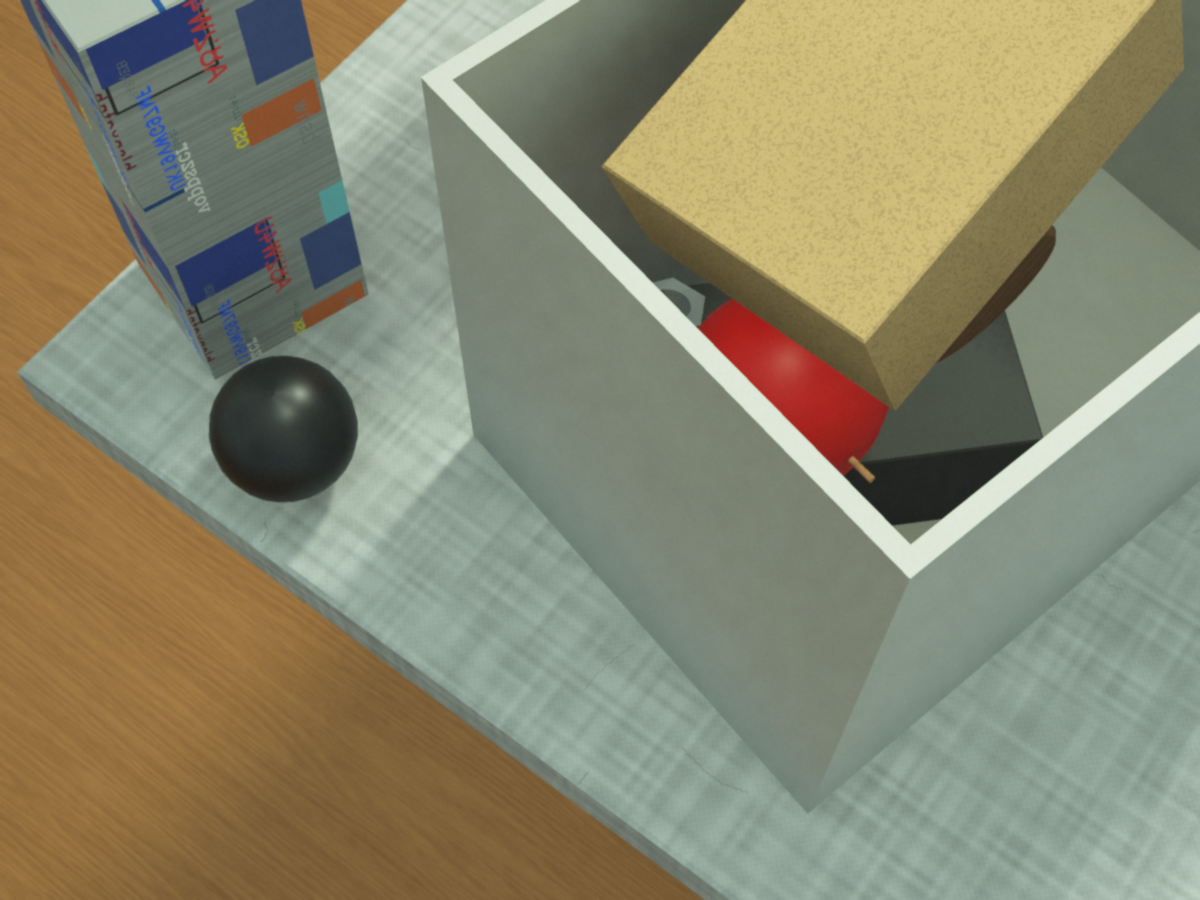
Of pixel (1174, 237) and the ball at (283, 429), the one farther from the camera is pixel (1174, 237).
The camera depth at pixel (150, 750) is 1.38 m.
Of pixel (303, 764) and pixel (571, 182), nearest the camera position is pixel (571, 182).
The range from the camera to pixel (971, 420) is 0.60 m.
